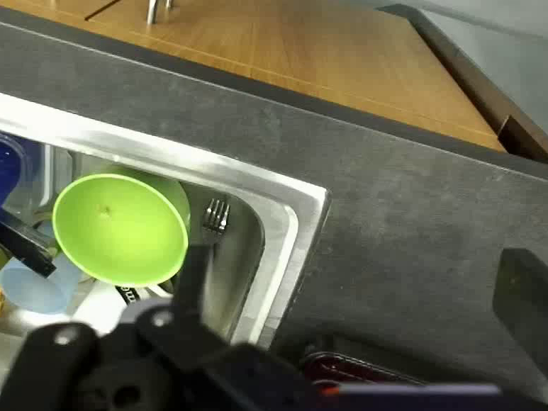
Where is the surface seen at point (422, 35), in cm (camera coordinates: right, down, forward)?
(30.2, -34.8, 107.4)

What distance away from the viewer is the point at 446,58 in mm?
879

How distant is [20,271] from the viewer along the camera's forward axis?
2.040 feet

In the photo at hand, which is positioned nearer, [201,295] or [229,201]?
[201,295]

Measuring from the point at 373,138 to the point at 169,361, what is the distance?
344 millimetres

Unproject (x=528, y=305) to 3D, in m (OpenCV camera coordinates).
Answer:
(0.069, 0.027, 0.143)

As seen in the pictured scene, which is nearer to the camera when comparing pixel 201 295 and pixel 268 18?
pixel 201 295

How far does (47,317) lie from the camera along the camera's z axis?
2.272ft

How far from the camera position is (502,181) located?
0.43 metres

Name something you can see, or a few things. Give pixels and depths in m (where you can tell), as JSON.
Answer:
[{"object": "dark counter", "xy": [409, 188], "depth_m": 0.438}, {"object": "steel sink", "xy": [294, 238], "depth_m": 0.470}, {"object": "pale blue cup", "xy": [40, 284]}, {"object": "fork", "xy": [215, 215], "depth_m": 0.569}, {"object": "green bowl", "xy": [122, 227], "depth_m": 0.590}]

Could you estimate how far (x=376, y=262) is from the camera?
0.48 m

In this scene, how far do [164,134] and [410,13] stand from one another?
90.6 cm

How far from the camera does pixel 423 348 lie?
53.1 centimetres

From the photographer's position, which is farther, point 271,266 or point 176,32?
point 176,32

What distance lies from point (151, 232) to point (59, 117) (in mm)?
189

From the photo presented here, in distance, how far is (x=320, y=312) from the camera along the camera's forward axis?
1.700ft

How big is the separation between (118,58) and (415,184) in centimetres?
26.0

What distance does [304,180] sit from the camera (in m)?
0.44
